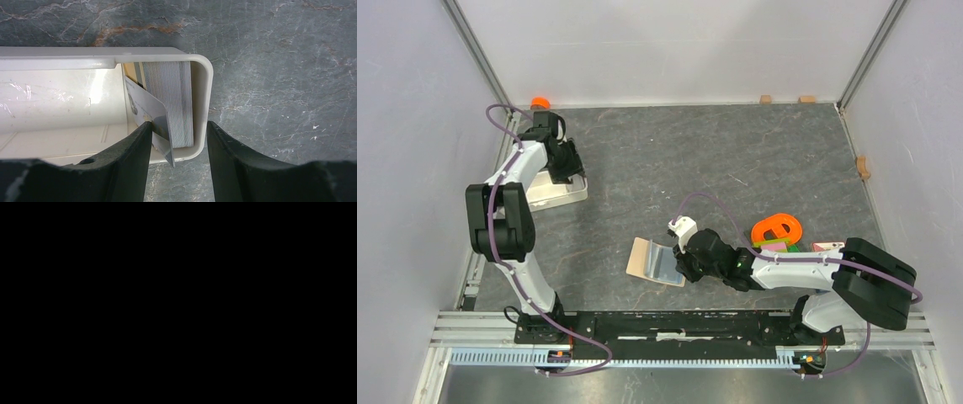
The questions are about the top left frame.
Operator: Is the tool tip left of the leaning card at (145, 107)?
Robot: no
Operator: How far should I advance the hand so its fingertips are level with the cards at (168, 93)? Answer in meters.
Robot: Estimated 0.015 m.
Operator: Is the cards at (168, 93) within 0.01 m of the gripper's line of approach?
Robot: no
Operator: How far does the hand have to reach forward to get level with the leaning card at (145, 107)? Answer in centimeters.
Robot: Close to 1.2 cm.
